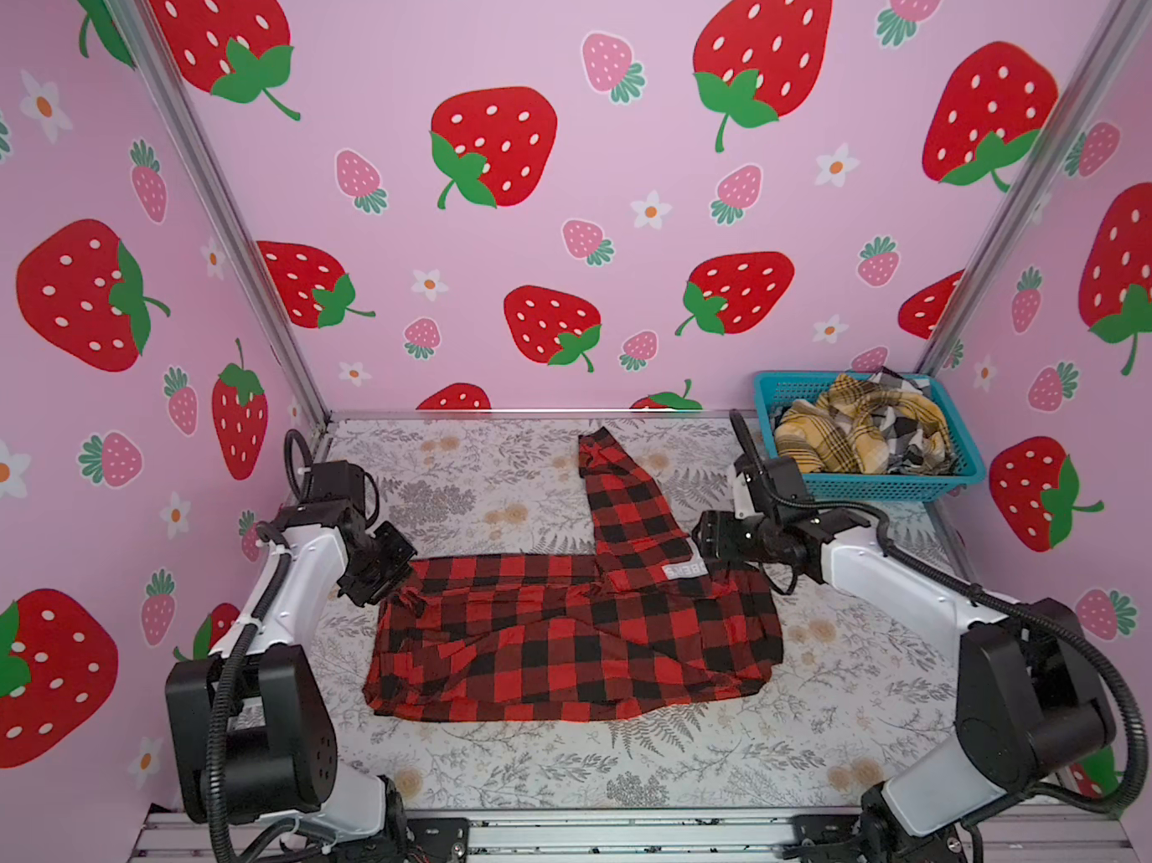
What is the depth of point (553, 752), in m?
0.831
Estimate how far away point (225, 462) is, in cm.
95.3
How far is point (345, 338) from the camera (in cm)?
112.0
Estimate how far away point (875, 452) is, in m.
1.040
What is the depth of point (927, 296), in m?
1.080
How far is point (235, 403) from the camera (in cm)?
98.0
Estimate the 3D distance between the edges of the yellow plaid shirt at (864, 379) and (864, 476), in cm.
21.4
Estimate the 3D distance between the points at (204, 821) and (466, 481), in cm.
73.3
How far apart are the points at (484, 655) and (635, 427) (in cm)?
54.7
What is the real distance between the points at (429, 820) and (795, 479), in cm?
63.9
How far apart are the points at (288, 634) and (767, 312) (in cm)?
93.5
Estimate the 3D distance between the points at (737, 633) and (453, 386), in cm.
72.4
